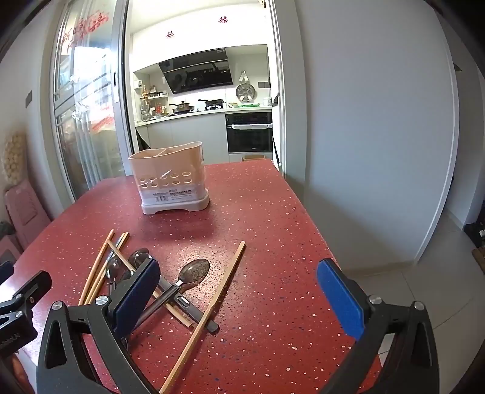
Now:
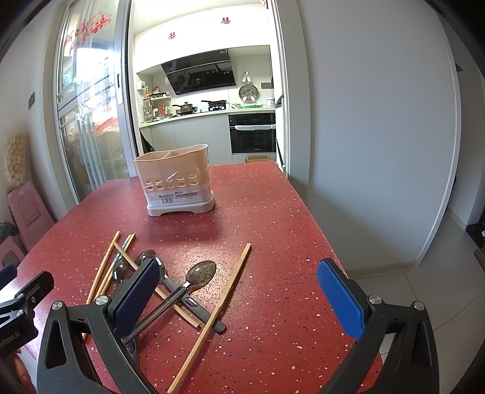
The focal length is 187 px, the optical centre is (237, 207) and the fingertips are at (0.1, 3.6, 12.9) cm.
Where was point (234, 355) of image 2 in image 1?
[227, 356]
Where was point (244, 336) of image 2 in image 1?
[237, 337]
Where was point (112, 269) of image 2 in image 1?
[106, 267]
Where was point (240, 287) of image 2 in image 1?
[234, 286]
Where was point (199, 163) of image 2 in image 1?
[193, 161]
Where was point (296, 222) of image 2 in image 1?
[291, 220]
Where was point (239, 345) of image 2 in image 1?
[232, 346]
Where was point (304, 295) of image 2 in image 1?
[299, 294]
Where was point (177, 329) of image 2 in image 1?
[169, 329]
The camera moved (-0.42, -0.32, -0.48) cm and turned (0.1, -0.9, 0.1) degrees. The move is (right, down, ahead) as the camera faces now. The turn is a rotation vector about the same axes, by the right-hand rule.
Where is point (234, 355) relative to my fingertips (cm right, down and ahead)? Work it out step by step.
Match in image 1: (227, 356)
Lens distortion: too large to triangulate
Estimated depth ~ 13.8 cm
Right of the camera ~ -0.3 cm
Down from the camera ~ 14.3 cm
Offset = (right, down, depth) - fingertips = (-0.3, 14.3, 13.8) - (0.1, 3.6, 12.9) = (-0.4, 10.7, 0.9) cm
Between the fingers? no
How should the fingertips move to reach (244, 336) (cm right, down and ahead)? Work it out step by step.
Match in image 1: (237, 337)
Lens distortion: too large to triangulate
Estimated depth ~ 15.7 cm
Right of the camera ~ 0.7 cm
Down from the camera ~ 13.2 cm
Offset = (right, down, depth) - fingertips = (0.7, 13.2, 15.7) - (0.1, 3.6, 12.9) = (0.6, 9.6, 2.8) cm
Between the fingers? no
